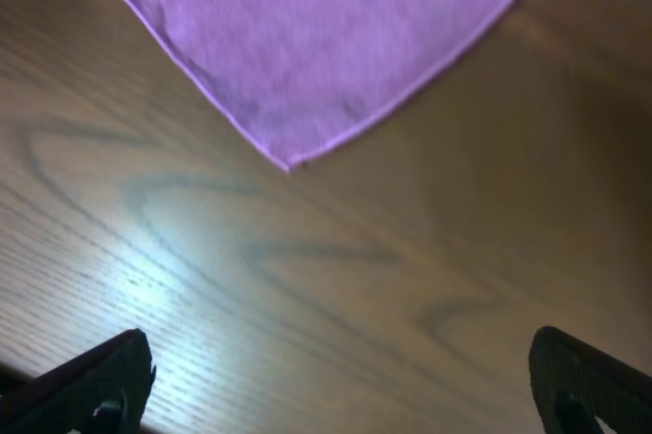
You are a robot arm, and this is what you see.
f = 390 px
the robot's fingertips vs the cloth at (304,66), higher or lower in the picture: Lower
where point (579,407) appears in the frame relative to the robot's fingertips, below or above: Below
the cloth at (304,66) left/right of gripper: Left
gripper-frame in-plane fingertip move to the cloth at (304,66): 2.3 centimetres left and 5.1 centimetres up
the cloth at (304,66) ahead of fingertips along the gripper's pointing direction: 22.9 centimetres
